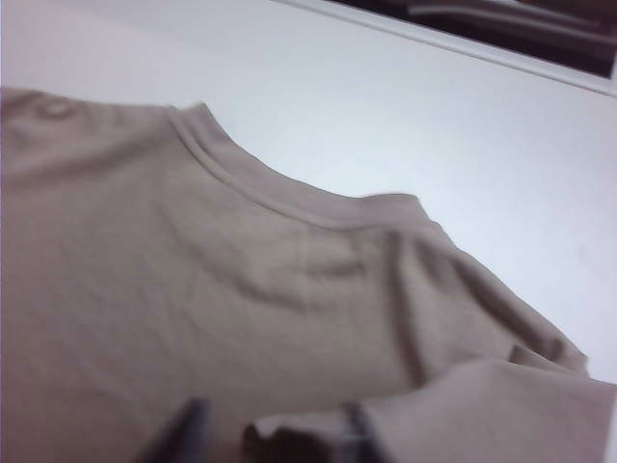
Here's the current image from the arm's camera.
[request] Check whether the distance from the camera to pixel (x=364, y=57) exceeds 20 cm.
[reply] yes
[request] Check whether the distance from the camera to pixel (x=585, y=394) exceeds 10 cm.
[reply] yes
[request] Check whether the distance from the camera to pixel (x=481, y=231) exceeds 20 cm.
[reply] yes
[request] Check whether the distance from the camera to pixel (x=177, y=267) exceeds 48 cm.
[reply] no
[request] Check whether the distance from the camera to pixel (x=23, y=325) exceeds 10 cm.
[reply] yes
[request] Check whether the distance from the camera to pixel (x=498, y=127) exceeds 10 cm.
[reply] yes
